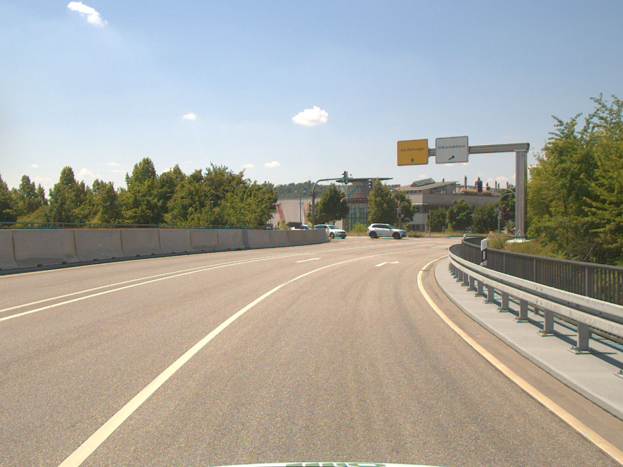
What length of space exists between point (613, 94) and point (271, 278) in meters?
27.8

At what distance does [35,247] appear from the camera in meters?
19.6

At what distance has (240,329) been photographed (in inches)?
385

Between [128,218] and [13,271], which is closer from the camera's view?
[13,271]

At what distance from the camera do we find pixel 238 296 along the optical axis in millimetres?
14203

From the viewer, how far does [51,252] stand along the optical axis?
67.3 feet

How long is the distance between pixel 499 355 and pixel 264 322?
3989 mm

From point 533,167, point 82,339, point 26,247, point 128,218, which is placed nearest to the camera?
point 82,339

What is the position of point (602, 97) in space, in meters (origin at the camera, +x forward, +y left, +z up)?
(39.70, -18.26, 8.12)

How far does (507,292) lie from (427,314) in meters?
1.51

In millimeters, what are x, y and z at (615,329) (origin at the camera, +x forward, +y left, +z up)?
(6753, -3242, -977)

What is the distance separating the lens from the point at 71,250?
2175 cm

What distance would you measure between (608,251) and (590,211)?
3226 millimetres

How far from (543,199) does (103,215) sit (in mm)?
44908

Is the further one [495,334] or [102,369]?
[495,334]

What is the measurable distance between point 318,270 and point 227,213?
25711 mm

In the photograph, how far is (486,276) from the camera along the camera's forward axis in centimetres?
1338

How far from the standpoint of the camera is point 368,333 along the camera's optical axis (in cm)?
975

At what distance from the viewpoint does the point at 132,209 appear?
67.3 meters

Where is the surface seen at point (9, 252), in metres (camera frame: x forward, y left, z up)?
(18.34, 8.88, -0.53)

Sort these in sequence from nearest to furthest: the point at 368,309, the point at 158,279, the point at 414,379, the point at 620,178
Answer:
the point at 414,379 → the point at 368,309 → the point at 158,279 → the point at 620,178

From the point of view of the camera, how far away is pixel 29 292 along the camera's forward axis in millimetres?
13823
